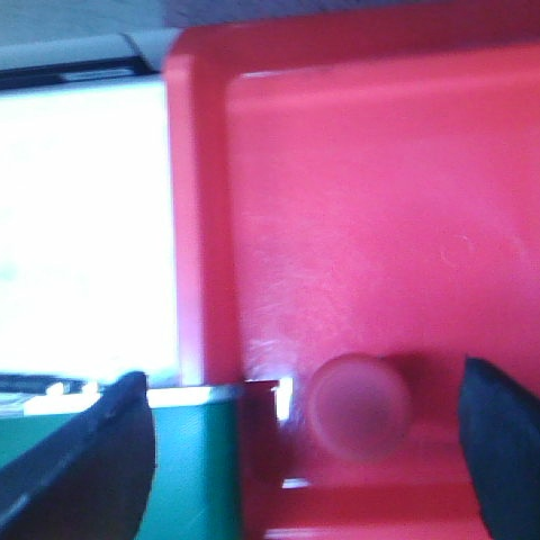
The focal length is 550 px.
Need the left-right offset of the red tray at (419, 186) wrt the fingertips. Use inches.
For the red tray at (419, 186): 2.2in to the right.
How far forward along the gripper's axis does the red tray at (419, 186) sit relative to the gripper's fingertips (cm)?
Roughly 17.8cm.
